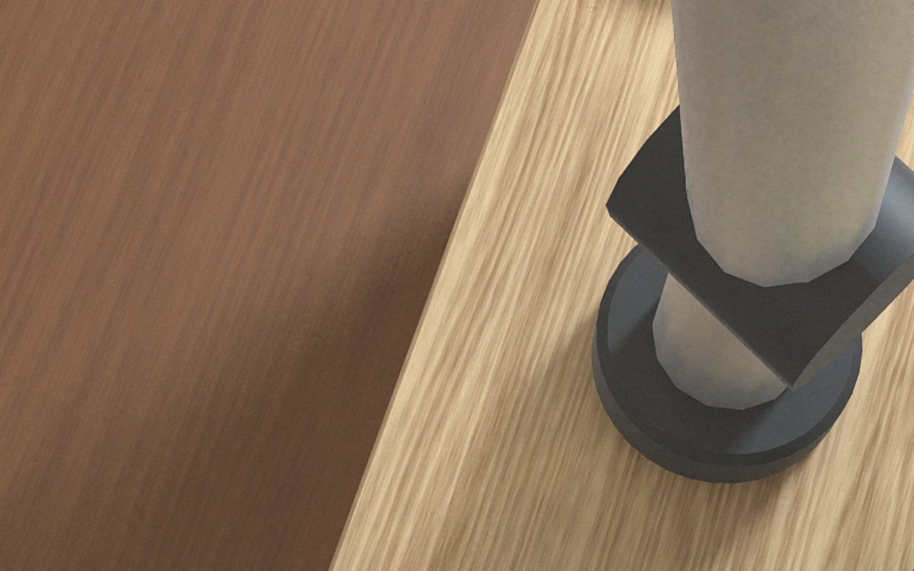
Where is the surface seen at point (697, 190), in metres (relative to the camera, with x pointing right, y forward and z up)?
(0.069, 0.634, 0.027)

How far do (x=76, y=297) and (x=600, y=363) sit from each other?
0.962 m

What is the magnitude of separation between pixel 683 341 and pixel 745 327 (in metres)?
0.092

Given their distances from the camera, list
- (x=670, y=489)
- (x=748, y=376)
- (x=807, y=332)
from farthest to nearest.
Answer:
(x=670, y=489)
(x=748, y=376)
(x=807, y=332)

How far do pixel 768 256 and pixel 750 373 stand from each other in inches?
6.04

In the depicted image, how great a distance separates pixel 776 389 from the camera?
83.0cm

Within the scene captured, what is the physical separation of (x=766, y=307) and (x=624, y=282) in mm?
165

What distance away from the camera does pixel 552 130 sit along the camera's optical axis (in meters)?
0.917

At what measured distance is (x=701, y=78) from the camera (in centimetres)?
51.3

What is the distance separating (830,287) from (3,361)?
114.6 cm

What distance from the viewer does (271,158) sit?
178.5cm

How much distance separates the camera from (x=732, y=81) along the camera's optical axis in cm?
49.1

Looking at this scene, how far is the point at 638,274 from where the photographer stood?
2.821ft

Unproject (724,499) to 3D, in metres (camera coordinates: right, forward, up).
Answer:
(0.105, 0.867, -0.084)

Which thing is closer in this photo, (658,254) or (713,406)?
(658,254)

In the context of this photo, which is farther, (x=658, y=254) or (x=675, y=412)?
(x=675, y=412)

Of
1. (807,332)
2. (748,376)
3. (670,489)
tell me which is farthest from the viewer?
(670,489)

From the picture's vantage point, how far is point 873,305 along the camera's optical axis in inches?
28.08

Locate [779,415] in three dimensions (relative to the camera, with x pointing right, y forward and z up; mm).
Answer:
(123, 842, -50)

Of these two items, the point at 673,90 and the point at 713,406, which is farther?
the point at 673,90

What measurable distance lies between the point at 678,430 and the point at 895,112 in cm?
31.9

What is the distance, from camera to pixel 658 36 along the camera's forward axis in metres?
0.931

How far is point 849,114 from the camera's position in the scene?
50.5 cm
